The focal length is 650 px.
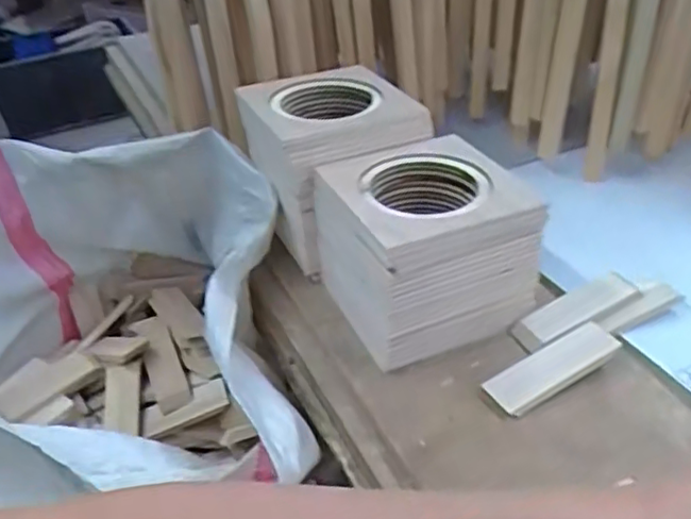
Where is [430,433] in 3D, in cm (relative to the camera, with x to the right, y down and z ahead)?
(5.5, 11.3, 42.5)

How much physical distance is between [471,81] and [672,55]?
21.8cm

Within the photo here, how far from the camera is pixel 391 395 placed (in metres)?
0.453

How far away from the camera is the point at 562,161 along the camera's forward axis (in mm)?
672

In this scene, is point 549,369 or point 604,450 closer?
point 604,450

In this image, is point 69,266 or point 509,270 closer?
point 509,270

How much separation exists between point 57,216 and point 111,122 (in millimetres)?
2237

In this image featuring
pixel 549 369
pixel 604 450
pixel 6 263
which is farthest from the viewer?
pixel 6 263

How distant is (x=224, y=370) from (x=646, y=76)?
45.5cm

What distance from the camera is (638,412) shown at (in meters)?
0.425

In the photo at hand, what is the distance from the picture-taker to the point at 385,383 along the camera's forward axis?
18.19 inches

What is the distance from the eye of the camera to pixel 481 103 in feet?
2.479

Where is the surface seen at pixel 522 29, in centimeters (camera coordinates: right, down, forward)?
(17.2, -22.4, 63.5)

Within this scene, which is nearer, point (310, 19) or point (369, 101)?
point (369, 101)

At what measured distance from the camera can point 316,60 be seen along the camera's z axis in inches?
25.20

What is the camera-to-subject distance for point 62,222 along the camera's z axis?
0.650m

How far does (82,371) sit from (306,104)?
0.331m

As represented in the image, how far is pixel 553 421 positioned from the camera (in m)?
0.422

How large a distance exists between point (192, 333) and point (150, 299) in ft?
0.354

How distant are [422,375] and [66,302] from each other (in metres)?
0.452

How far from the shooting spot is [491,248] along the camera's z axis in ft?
1.430

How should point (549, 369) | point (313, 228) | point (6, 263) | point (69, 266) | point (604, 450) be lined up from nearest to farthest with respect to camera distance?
point (604, 450) < point (549, 369) < point (313, 228) < point (6, 263) < point (69, 266)

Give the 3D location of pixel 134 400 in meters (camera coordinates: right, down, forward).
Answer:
(-0.204, 0.136, 0.632)
